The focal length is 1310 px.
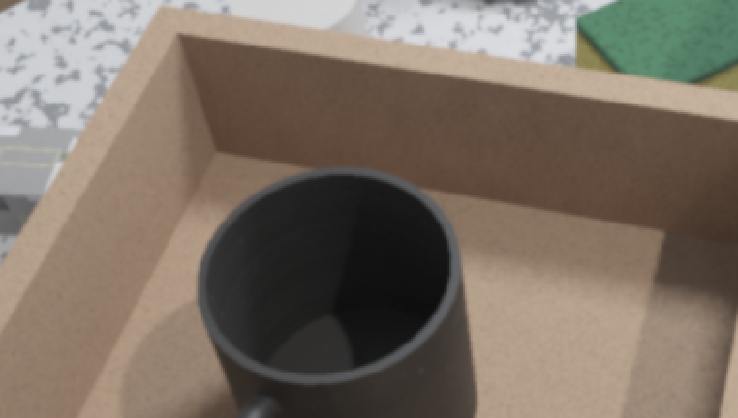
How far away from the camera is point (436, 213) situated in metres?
0.434

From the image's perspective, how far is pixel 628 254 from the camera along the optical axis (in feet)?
1.700

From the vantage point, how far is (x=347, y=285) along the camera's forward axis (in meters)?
0.501

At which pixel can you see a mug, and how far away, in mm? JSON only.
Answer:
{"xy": [326, 312], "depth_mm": 512}

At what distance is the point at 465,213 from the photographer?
0.541 meters

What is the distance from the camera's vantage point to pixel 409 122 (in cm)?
52.2
